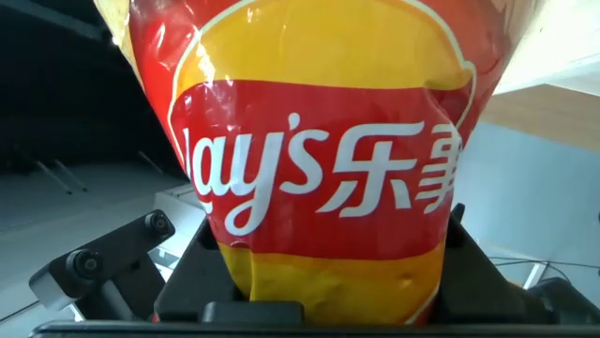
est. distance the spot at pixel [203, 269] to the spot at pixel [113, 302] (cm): 18.2
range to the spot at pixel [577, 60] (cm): 27.5
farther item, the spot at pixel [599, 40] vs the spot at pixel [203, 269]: spot at pixel [599, 40]
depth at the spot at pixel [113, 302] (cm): 21.1
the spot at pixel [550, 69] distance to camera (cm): 31.2
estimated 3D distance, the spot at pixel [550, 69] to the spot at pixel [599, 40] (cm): 6.0
